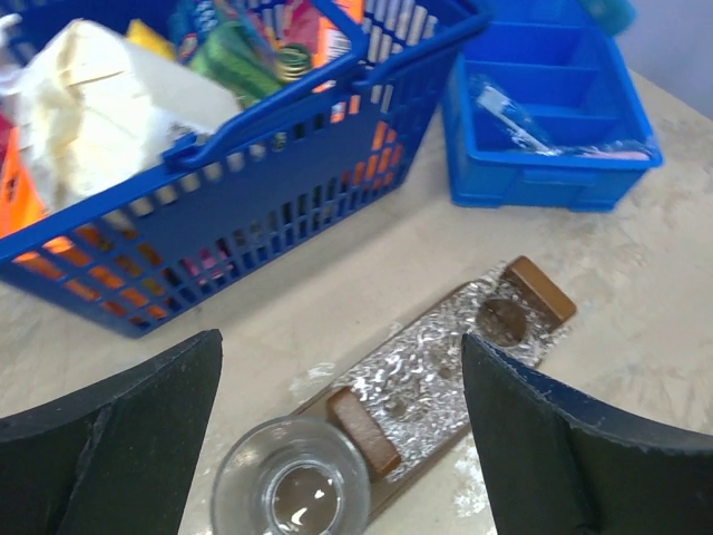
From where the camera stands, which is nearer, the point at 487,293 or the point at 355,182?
the point at 487,293

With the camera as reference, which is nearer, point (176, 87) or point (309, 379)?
point (176, 87)

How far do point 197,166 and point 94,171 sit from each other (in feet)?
0.19

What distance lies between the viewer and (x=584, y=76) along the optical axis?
52.3 cm

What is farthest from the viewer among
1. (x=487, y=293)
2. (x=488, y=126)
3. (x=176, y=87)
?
(x=488, y=126)

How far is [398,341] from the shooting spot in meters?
0.31

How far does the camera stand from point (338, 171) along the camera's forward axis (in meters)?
0.37

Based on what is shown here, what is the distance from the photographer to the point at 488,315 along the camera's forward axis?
1.080 feet

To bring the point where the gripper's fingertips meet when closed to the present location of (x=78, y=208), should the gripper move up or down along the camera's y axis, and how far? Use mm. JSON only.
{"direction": "up", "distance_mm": 57}

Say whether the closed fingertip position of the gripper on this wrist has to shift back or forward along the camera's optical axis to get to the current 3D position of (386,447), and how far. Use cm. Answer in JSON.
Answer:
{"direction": "forward", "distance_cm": 12.1}

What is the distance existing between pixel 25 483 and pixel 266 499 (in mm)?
269

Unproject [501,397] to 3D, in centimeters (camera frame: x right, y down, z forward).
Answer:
(3.4, 3.1, 10.6)

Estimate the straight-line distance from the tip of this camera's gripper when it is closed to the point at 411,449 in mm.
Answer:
164

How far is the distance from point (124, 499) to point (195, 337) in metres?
0.05

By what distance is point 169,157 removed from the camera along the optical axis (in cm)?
23.1

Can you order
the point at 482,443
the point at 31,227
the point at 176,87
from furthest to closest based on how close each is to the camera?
the point at 176,87 > the point at 31,227 > the point at 482,443

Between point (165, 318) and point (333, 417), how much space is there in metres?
0.20

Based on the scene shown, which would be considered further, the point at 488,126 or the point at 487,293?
the point at 488,126

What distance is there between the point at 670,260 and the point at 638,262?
0.121 feet

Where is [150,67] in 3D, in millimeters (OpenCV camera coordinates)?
(-125, -119, 252)

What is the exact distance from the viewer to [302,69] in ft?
1.00

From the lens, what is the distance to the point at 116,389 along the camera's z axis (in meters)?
0.09

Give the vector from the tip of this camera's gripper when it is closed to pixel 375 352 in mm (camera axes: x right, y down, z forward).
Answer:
(17, 33, 161)

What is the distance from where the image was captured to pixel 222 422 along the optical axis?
14.47 inches

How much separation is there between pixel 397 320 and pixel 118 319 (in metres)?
0.24

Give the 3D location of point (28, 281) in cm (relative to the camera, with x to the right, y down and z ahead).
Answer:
(-19.6, 0.6, 25.1)

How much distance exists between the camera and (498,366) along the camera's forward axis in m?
0.11
